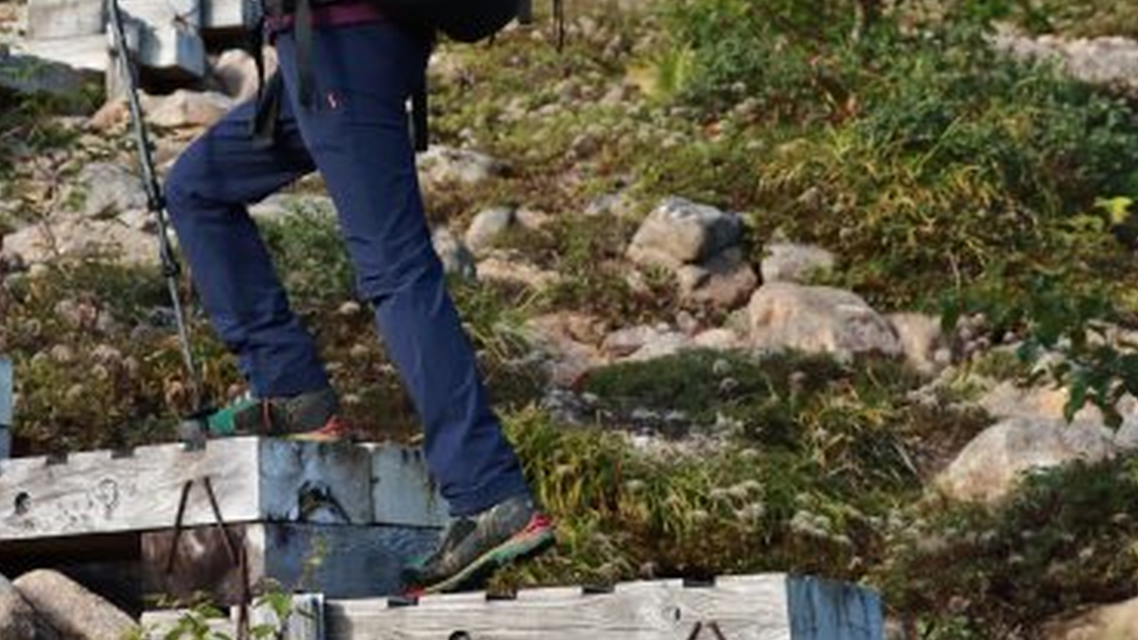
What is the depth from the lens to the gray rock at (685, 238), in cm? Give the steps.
Edge pixels: (631, 235), (744, 235)
Actual span parallel to the image plane ≈ 36.9 cm
Span in the image = 744 - 631 = 113 px
Focal length ≈ 2950 px
Distance = focal length * actual span / span in the image = 2950 * 36.9 / 113 = 963.3 cm
